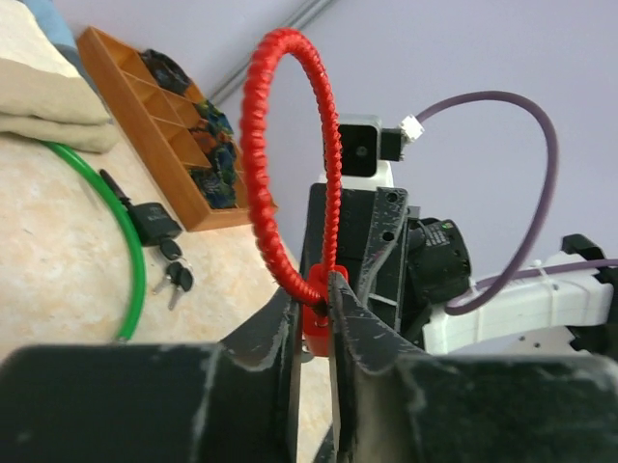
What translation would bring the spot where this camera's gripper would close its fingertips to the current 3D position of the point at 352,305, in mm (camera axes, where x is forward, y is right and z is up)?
(-44, 10, -1)

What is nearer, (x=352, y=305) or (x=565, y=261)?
(x=352, y=305)

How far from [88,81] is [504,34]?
73.0 centimetres

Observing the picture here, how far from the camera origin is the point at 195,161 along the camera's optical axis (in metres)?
0.621

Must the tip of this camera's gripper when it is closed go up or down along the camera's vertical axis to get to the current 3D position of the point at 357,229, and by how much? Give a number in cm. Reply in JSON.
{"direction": "up", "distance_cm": 2.1}

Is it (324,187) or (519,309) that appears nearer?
(324,187)

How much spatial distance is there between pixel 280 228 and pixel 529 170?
0.527 m

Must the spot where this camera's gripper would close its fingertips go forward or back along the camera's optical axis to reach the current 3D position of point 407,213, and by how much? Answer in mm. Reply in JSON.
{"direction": "forward", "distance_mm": 113}

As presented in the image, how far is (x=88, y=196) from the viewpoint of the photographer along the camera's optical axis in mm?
420

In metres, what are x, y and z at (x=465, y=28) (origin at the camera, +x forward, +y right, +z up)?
(0.745, 0.303, 0.407)

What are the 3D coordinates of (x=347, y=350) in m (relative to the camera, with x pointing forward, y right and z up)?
(0.075, 0.007, -0.024)

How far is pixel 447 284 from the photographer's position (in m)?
0.326

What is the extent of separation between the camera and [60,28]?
48.1cm

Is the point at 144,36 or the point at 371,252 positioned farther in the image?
the point at 144,36

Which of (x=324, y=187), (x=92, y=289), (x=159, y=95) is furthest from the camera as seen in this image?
(x=159, y=95)

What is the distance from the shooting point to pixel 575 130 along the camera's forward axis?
694 mm

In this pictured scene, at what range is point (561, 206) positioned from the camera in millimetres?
706

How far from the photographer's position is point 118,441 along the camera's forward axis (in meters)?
0.031

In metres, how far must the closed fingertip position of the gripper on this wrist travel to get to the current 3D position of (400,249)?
0.114

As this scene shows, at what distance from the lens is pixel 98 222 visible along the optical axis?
1.340ft

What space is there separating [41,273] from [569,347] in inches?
20.51

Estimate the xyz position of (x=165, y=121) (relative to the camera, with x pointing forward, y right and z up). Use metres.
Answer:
(0.582, -0.230, 0.172)

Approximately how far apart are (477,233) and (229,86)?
64.8cm

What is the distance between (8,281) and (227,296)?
26.8cm

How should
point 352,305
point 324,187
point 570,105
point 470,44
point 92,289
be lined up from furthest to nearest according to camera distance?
1. point 470,44
2. point 570,105
3. point 92,289
4. point 324,187
5. point 352,305

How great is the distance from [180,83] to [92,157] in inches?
10.70

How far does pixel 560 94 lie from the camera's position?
0.699 meters
